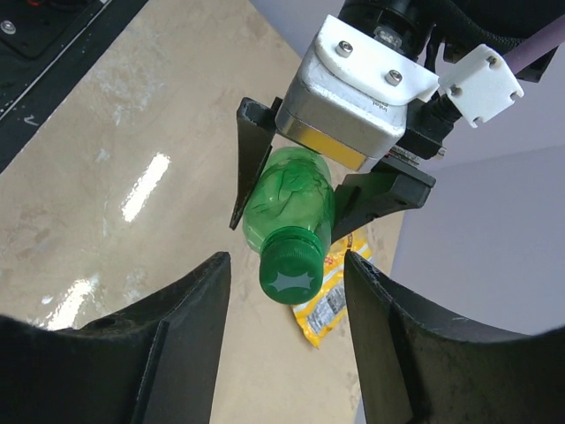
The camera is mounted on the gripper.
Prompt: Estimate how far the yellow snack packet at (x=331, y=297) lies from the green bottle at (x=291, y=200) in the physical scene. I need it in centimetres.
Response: 49.2

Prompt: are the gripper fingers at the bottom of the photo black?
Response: yes, they're black

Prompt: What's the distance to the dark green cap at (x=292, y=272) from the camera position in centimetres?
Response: 15.7

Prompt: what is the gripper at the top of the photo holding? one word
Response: bottle

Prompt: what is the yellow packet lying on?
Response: the tabletop

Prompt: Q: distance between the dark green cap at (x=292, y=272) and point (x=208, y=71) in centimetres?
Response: 49.6

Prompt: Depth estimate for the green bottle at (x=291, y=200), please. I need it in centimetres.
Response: 19.8

